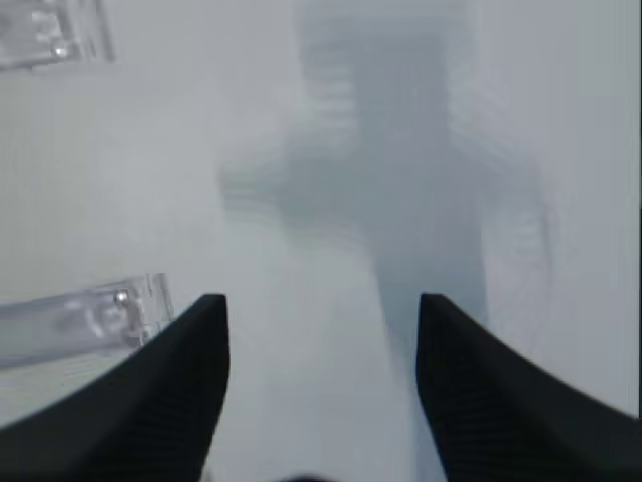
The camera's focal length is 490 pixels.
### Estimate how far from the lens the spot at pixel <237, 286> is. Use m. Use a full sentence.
The spot at pixel <237, 286> appears at a camera distance of 0.261 m.

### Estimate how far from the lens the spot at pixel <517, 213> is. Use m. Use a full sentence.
The spot at pixel <517, 213> appears at a camera distance of 0.267 m.

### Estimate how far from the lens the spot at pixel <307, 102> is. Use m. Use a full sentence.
The spot at pixel <307, 102> appears at a camera distance of 0.241 m.

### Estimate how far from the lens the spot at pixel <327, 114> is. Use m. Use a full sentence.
The spot at pixel <327, 114> appears at a camera distance of 0.244 m.

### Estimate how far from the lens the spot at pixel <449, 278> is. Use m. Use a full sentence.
The spot at pixel <449, 278> appears at a camera distance of 0.273 m.

